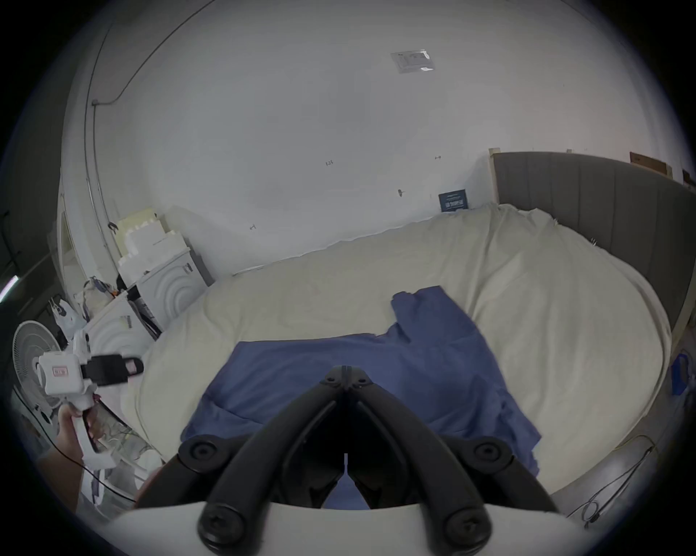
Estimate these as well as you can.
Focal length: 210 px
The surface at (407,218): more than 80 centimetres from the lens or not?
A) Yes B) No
A) Yes

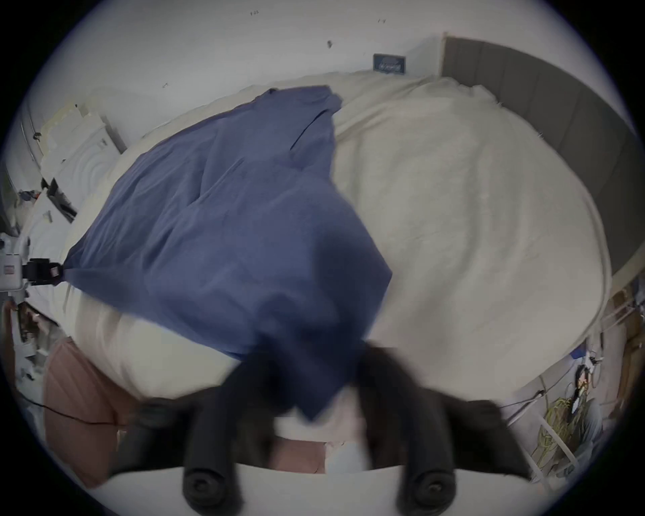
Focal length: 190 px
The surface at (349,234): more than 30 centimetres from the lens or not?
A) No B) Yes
A) No

